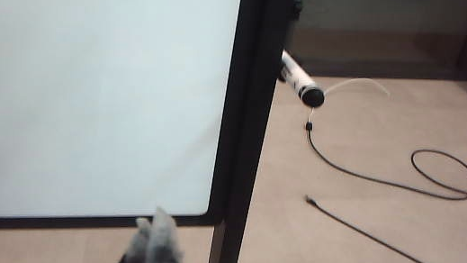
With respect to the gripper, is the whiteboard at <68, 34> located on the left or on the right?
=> Left.
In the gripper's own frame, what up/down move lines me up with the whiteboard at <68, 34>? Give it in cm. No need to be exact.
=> Down 5 centimeters.
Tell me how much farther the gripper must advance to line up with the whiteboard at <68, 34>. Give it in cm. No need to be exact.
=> 21 centimeters.
